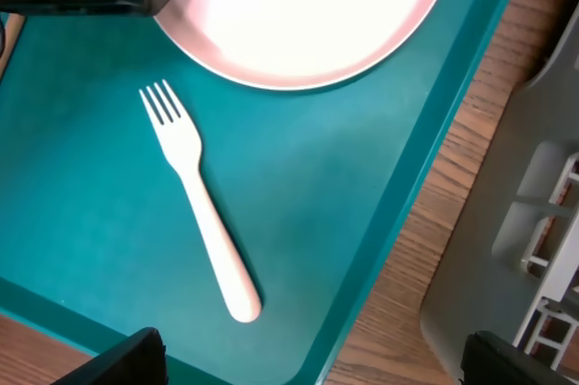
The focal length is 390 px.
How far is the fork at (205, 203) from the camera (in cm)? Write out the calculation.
Actual size: about 16.4 cm
Edges: (156, 83), (254, 320)
Size in the image = sqrt((254 - 156)^2 + (320 - 83)^2) = 256 px
Distance = focal length * actual size / size in the image = 390 * 16.4 / 256 = 25.0 cm
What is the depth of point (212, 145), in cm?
25.1
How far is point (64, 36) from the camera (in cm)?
25.0
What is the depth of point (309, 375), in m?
0.257
